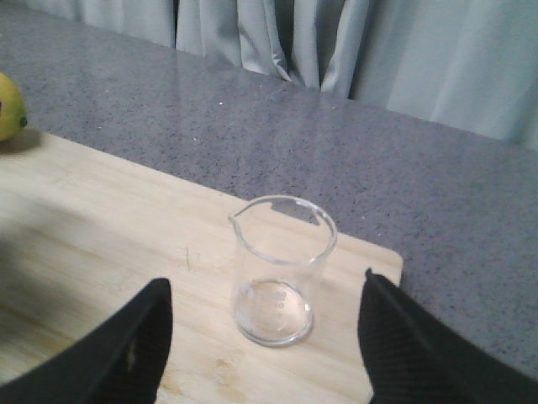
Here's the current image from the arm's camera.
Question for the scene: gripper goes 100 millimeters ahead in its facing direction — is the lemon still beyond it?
Yes
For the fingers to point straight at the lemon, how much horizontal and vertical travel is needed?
Left: 188 millimeters and up: 12 millimeters
